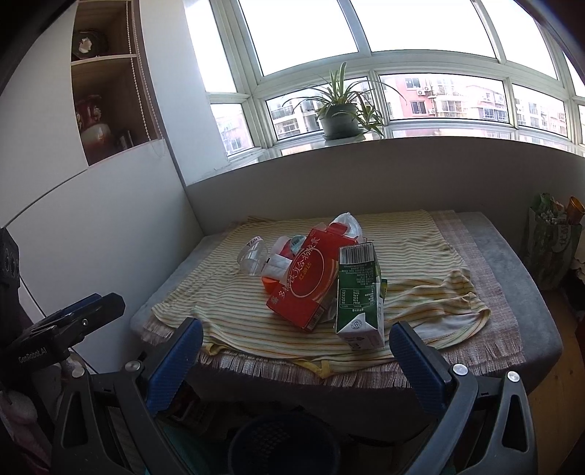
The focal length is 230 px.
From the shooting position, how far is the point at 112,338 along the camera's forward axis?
428mm

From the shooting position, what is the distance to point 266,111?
1.17 metres

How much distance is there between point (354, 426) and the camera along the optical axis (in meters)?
0.28

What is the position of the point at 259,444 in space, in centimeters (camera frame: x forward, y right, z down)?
(43.5, -9.2, 50.4)

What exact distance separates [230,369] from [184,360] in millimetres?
212

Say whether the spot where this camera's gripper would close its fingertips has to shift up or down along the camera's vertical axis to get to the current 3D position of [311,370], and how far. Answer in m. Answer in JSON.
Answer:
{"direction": "down", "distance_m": 0.099}

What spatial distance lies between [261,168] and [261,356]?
0.50 meters

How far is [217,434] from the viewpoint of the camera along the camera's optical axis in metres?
0.69

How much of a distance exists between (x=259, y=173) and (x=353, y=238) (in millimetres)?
407

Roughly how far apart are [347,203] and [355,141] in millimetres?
169

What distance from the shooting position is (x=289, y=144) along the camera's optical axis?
46.95 inches

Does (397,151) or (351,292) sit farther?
(397,151)

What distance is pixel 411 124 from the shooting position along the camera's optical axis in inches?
37.14

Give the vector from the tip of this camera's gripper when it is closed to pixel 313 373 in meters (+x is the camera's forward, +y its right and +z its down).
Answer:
(0.107, 0.021, 0.103)

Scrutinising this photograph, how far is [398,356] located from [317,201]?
53.2 cm

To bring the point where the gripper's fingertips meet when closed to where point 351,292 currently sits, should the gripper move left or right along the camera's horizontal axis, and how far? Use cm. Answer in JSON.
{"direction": "right", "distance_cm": 5.7}

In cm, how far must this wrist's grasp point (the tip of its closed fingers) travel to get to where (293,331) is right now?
16.8

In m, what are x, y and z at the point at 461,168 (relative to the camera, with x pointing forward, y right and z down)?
(0.411, 0.410, -0.211)

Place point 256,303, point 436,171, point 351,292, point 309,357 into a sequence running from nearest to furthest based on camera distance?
1. point 351,292
2. point 309,357
3. point 256,303
4. point 436,171

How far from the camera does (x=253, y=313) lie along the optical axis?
0.33m

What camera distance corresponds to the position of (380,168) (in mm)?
488

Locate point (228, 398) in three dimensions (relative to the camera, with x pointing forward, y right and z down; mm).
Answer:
(423, -150, 331)

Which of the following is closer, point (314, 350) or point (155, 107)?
point (314, 350)

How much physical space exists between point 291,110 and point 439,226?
116.7cm

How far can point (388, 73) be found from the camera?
844mm

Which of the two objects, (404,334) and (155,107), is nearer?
(404,334)

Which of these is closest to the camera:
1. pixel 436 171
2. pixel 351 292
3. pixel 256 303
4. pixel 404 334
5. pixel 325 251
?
pixel 404 334
